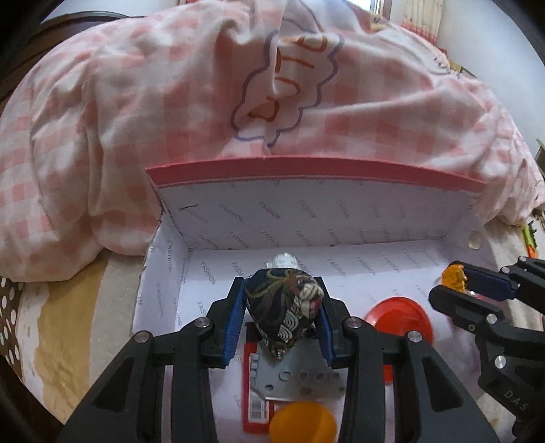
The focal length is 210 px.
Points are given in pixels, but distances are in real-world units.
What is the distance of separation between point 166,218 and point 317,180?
106mm

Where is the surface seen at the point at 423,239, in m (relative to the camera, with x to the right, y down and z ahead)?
(0.156, 0.011, 0.183)

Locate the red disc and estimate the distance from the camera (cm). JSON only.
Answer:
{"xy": [397, 320], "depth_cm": 12.7}

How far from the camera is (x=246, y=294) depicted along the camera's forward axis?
0.334ft

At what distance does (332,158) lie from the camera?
4.28 inches

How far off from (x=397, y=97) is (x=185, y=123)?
0.486ft

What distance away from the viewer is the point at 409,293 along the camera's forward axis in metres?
0.150

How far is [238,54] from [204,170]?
8.3cm

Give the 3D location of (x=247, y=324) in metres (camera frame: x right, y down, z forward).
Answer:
(-0.020, 0.065, 0.130)

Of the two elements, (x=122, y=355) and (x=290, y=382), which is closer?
(x=122, y=355)

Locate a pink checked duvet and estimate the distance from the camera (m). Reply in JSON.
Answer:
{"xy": [238, 102], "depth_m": 0.133}

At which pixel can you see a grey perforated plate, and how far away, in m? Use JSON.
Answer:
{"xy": [300, 378], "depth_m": 0.099}

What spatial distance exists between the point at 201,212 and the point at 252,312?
78 millimetres

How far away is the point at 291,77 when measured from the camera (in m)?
0.124

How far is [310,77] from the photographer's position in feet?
0.414

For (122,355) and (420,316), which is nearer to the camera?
(122,355)

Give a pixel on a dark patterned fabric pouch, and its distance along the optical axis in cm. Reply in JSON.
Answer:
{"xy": [284, 312], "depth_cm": 8.7}

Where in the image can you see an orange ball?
(301, 426)

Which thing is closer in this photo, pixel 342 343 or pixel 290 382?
pixel 342 343

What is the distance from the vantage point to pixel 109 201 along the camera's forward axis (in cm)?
12.6

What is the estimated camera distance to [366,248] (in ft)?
0.588

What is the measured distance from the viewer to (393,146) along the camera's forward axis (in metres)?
0.127
